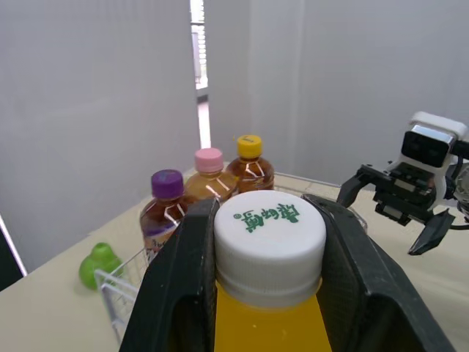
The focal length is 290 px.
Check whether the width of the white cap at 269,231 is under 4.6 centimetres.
yes

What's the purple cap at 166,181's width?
Something like 2.9 centimetres.

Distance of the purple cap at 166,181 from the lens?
It's roughly 26.7 centimetres from the lens.

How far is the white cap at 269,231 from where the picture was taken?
Roughly 7.6 centimetres.

